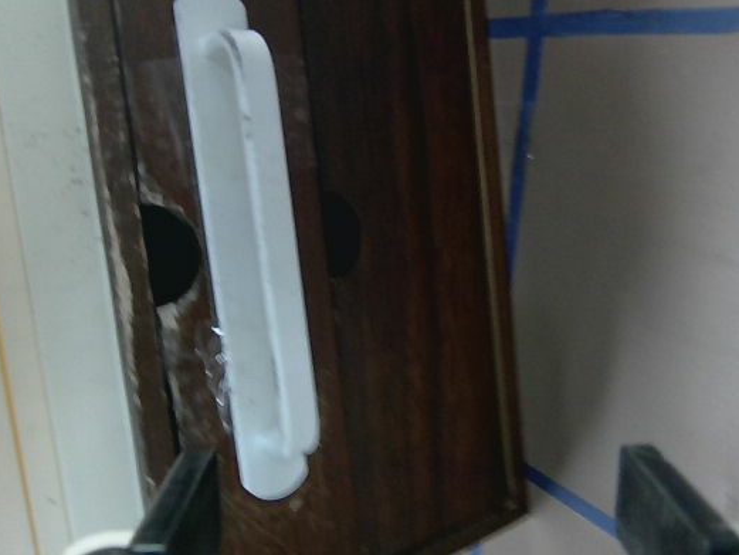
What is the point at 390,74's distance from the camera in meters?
0.315

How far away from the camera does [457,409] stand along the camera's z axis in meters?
0.340

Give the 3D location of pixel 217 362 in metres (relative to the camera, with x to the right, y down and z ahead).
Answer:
(-0.060, 0.034, 0.264)

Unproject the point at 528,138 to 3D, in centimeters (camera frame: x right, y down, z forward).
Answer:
(8.1, -7.1, 34.1)

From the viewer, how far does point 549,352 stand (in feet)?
1.153

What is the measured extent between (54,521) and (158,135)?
148 millimetres

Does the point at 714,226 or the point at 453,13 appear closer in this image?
the point at 714,226

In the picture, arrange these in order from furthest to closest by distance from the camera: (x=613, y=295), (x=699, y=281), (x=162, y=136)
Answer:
(x=613, y=295), (x=699, y=281), (x=162, y=136)

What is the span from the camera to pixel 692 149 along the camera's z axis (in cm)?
27.5

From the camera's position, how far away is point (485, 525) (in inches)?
13.85

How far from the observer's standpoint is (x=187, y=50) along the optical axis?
25.4cm

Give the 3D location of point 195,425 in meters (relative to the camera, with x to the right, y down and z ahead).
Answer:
(-0.069, 0.058, 0.260)

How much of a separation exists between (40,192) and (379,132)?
0.486 ft

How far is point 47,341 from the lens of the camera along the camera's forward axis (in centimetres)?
23.6

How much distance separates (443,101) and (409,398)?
0.148m

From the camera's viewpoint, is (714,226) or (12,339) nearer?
(12,339)

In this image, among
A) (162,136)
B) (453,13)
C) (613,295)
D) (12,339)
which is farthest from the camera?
(453,13)

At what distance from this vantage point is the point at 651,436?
1.015ft

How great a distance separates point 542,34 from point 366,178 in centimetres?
11.3

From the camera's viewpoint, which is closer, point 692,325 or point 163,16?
point 163,16

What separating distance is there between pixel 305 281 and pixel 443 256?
0.262 feet

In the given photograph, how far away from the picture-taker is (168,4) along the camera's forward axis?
25.4 centimetres

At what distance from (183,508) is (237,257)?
0.153 m
